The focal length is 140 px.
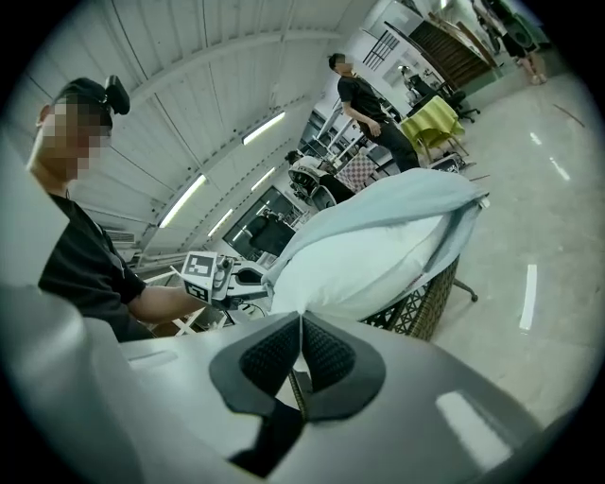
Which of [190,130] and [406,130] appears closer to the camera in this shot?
[406,130]

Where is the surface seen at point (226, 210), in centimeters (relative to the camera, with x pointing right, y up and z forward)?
(-265.9, 114.5, 465.5)

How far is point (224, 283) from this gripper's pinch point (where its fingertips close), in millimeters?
223

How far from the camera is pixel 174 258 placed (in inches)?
121.35

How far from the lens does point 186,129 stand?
1419 mm

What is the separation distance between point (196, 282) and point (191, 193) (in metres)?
2.808

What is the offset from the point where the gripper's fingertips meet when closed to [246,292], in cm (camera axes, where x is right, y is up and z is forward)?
(-10.4, -4.8, 16.2)

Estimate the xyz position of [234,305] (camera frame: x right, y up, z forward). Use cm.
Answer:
(-15.0, -14.3, 29.0)

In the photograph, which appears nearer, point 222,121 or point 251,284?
point 251,284

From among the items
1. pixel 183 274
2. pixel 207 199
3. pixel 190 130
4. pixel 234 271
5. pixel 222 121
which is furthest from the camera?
pixel 207 199

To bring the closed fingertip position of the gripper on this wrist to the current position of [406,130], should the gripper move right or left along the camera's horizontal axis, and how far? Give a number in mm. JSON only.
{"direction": "right", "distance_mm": 1210}

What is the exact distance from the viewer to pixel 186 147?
166.9 cm

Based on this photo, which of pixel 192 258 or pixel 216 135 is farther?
pixel 216 135

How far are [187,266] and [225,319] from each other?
2883 millimetres

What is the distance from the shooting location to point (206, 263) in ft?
0.848

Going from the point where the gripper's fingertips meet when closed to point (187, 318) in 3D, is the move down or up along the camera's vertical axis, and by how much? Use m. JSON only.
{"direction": "down", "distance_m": 1.078}

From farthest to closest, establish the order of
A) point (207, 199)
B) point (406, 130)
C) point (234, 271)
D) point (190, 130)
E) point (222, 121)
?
point (207, 199)
point (222, 121)
point (190, 130)
point (406, 130)
point (234, 271)

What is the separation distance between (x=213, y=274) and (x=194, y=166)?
10.055 ft

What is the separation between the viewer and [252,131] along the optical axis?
2.281 metres

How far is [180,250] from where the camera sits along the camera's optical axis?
3.780 metres

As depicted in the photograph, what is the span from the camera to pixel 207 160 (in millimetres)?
2333

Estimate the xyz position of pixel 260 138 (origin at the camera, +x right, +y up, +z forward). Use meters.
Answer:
(-1.080, 2.754, 3.199)

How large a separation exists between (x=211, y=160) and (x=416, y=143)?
3.437 metres

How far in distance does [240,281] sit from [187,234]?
4.827 meters

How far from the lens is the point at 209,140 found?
1.970m

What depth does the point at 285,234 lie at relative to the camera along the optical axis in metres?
1.747

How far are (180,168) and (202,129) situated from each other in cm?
79.3
